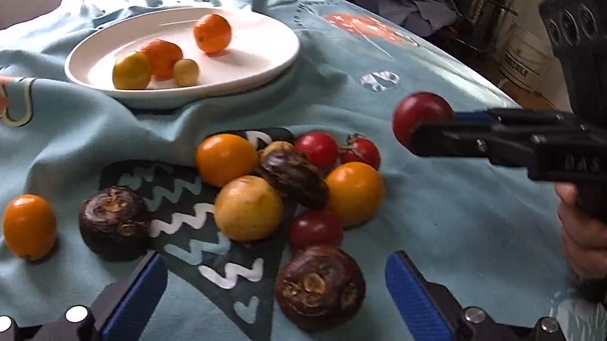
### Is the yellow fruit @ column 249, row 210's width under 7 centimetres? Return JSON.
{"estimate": true}

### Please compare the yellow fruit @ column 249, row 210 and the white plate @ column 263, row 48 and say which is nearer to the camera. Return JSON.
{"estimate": "yellow fruit"}

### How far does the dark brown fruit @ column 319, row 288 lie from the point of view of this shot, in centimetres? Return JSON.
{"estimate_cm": 12.9}

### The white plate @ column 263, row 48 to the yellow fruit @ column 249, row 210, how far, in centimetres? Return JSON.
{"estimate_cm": 24.5}

